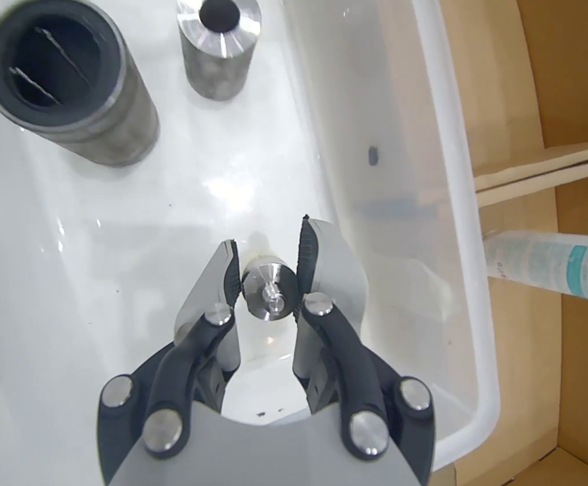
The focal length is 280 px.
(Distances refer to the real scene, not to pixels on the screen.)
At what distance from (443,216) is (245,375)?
0.160 metres

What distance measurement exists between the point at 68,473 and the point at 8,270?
13.9cm

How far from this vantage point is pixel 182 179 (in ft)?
0.546

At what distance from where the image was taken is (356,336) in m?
0.082

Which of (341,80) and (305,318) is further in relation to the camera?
(341,80)

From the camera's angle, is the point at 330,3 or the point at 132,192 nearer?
the point at 330,3

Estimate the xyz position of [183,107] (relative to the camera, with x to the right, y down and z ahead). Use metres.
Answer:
(-0.069, -0.083, 0.162)

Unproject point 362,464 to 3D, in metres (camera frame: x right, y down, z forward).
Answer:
(0.013, 0.044, 0.054)

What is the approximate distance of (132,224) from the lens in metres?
0.160

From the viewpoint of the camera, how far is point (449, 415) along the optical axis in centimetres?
13.0

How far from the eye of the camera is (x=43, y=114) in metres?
0.087

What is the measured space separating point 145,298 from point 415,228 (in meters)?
0.159

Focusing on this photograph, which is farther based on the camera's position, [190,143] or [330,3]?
[190,143]

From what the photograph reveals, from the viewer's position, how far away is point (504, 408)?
26.5 cm

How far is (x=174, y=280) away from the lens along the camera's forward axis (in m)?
0.170

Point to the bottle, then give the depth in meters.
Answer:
[553, 263], 0.177 meters

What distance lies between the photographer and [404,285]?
0.491ft

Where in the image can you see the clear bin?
[441, 121]

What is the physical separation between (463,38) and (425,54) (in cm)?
17.0
